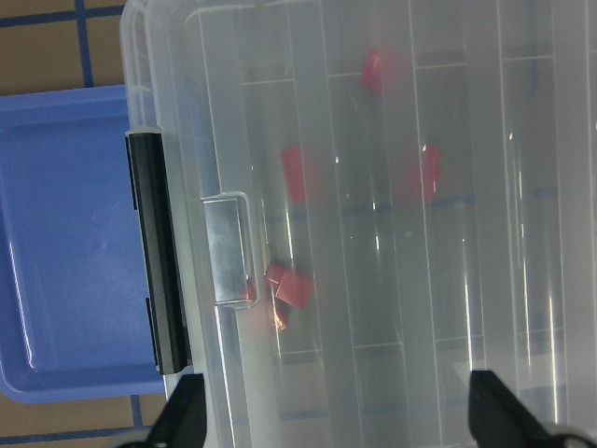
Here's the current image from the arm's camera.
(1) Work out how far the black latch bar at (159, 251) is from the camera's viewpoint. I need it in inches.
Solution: Looks like 11.1 inches.
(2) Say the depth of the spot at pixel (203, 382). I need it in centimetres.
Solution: Estimated at 14.3 centimetres.
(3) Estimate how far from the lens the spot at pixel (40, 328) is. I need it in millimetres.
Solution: I'd estimate 481 millimetres.
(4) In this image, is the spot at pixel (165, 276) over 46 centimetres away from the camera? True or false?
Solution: False.
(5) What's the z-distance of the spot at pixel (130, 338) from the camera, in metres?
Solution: Somewhere near 0.482 metres.
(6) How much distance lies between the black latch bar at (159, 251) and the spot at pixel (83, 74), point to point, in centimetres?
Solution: 27.8 centimetres
